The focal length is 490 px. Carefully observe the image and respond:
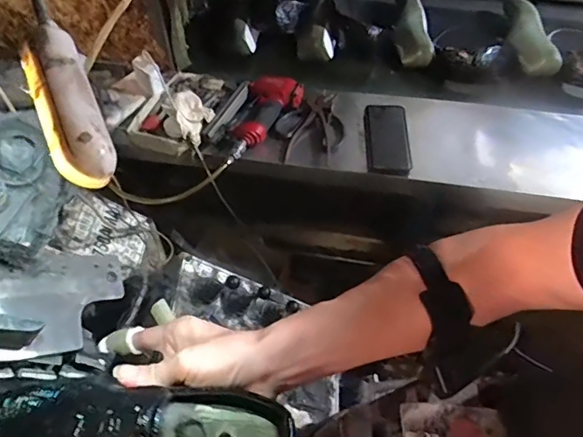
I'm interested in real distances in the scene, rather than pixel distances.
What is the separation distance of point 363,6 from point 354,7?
2.4 centimetres

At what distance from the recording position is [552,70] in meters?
1.064

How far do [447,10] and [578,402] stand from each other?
1091 mm

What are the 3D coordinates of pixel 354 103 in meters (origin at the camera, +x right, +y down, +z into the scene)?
(0.136, -0.250, 1.063)

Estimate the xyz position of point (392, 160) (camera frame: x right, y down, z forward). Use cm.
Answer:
(19.7, -11.3, 95.7)

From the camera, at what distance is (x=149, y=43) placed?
3.394 feet

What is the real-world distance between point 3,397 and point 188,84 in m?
0.829

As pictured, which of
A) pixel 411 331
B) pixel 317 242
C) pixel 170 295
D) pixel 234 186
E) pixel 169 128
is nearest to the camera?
pixel 411 331

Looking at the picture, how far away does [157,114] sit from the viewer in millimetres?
1016

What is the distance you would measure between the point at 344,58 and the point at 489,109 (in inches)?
13.98

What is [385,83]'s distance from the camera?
3.788 ft

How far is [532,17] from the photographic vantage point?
1091 mm

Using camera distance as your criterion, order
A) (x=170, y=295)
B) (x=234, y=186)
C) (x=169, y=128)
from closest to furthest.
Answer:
(x=170, y=295)
(x=169, y=128)
(x=234, y=186)

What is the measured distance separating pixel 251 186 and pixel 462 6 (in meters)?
0.733

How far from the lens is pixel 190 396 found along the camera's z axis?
0.378 m

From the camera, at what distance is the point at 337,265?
1.606 m

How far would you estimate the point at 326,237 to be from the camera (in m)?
1.566

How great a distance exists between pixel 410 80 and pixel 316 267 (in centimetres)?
69.6

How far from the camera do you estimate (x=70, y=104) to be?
0.670ft

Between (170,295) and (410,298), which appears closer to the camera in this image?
(410,298)

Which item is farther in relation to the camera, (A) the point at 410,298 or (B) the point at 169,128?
(B) the point at 169,128

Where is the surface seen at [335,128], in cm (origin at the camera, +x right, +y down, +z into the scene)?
(8.9, -18.4, 100.5)

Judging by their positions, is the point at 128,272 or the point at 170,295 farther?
the point at 128,272
